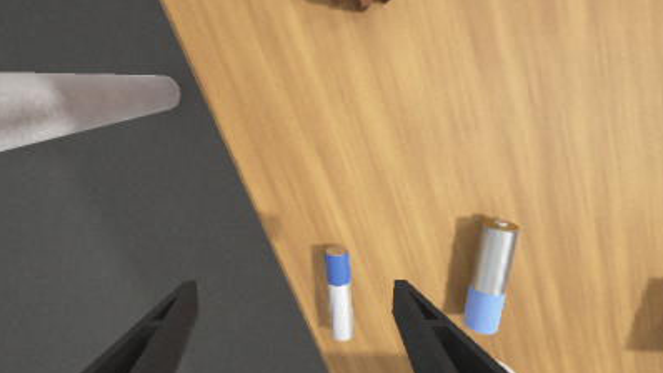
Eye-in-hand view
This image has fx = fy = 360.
lateral move to align with the battery at pixel <338, 292> (inches; use signs: + is right):
+0.8
the battery at pixel <338, 292> forward distance from tips along the approach axis (inches):
1.5
L/R of the battery at pixel <490, 275> w.r.t. gripper:
right
